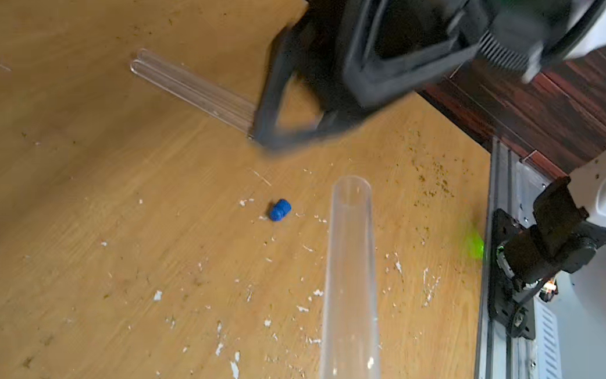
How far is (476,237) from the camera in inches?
22.05

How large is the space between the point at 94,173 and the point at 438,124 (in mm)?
554

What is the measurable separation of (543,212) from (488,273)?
0.11 m

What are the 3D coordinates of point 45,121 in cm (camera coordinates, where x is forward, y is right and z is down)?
(36.3, -22.0, -5.5)

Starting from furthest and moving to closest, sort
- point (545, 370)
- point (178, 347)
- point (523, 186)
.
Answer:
1. point (523, 186)
2. point (545, 370)
3. point (178, 347)

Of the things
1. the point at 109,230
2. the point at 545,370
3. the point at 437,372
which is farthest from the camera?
the point at 545,370

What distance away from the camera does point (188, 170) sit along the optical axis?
399mm

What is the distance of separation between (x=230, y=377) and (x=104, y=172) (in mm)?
196

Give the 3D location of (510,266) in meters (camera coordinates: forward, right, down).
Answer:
(0.510, 0.285, 0.098)

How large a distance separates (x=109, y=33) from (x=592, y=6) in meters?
0.46

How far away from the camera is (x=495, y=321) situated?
18.80 inches

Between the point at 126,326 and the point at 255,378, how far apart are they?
10.4cm

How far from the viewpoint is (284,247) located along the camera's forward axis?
0.40 m

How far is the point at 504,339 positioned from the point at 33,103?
0.56 metres

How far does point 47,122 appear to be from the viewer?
0.36 m

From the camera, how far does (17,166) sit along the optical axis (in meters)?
0.33

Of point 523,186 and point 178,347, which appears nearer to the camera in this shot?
point 178,347

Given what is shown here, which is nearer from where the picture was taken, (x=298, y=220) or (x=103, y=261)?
(x=103, y=261)

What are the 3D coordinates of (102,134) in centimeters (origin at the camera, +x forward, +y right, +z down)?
(38.1, -18.2, -4.8)

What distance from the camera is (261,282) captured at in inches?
14.51

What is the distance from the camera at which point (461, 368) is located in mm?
416

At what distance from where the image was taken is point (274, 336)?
34.6 cm

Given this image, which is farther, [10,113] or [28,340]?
[10,113]
